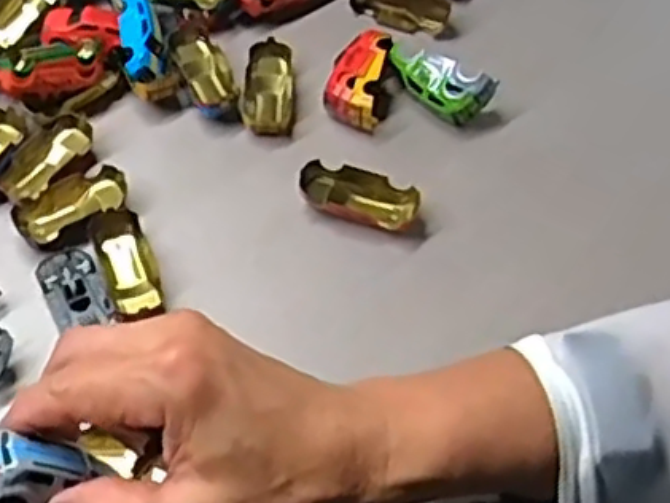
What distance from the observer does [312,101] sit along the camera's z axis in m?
0.562

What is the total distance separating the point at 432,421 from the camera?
0.345 metres

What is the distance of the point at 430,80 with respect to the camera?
1.769 ft

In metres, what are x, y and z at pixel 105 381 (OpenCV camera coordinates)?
(-0.080, 0.045, 0.311)

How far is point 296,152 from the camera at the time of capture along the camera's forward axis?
535 millimetres

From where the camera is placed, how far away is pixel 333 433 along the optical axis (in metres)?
0.328

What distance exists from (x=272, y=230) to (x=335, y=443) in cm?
19.8

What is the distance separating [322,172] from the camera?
51.3cm

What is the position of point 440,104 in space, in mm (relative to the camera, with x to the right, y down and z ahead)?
(59, -87, 542)

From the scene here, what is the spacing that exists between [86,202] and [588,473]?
28.8 cm

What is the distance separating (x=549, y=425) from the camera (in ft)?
1.174

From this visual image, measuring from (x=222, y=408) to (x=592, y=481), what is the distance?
14.6 centimetres

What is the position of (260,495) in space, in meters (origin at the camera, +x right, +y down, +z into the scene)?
(-0.026, 0.082, 0.314)

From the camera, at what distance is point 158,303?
0.460 metres

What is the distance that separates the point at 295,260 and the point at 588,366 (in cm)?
17.9

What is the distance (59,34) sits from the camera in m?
0.534
